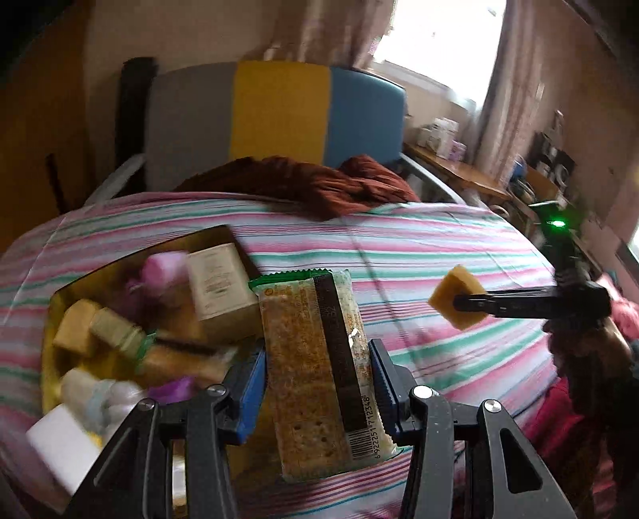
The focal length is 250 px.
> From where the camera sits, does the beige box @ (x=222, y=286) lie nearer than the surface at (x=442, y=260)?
Yes
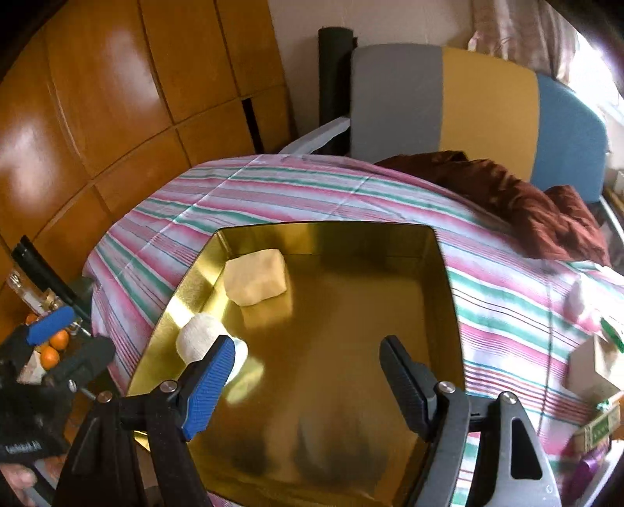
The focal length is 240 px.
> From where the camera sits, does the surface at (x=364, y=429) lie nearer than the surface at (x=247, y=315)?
Yes
